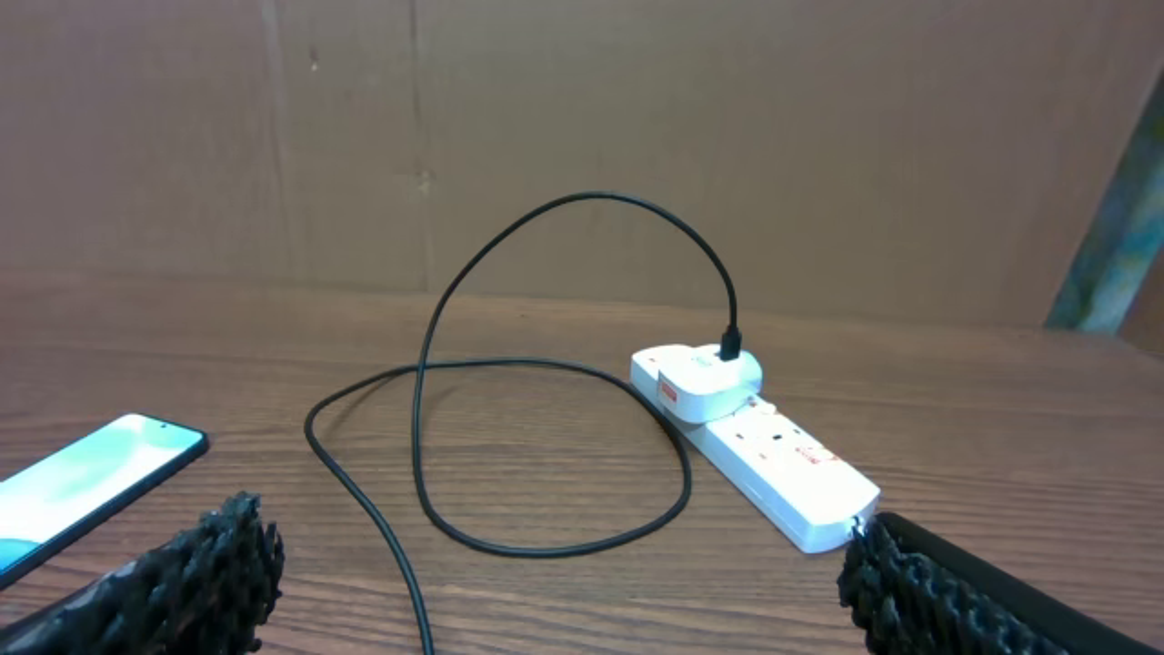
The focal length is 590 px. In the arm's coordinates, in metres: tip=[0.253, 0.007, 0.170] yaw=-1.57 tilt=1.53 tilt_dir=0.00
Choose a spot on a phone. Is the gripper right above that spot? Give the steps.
Phone: at (99, 473)
Where the gripper would land: below the picture
Error right in the picture ~ -0.281 m
Error up in the picture ~ 0.202 m
Picture right, in the arm's axes = (cos(yaw), sin(yaw)) = (cos(-1.57), sin(-1.57)) = (0.001, -1.000)
Picture up, in the arm's axes = (-sin(yaw), cos(yaw)) = (1.000, 0.001)
Move = error right * picture right + error up * picture up = -0.281 * (0.001, -1.000) + 0.202 * (1.000, 0.001) = (0.202, 0.281) m
New position = tip + move = (0.253, 0.007) + (0.202, 0.281) = (0.455, 0.288) m
Distance to move = sqrt(0.202**2 + 0.281**2) = 0.346 m
Lined up (within 0.02 m)? 0.346 >= 0.02, so no
